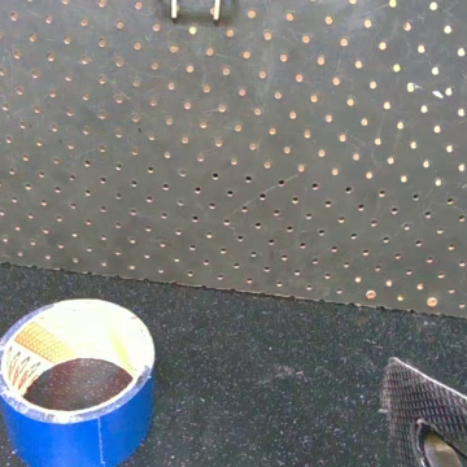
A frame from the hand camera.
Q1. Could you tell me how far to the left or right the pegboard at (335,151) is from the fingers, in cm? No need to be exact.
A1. 11 cm right

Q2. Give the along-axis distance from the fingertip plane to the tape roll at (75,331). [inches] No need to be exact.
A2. ~6 in

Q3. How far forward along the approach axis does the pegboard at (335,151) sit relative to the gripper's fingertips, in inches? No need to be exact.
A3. ~9 in

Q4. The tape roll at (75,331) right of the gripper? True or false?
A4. false

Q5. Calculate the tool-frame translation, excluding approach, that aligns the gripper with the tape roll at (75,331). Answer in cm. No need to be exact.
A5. 8 cm left; 12 cm down

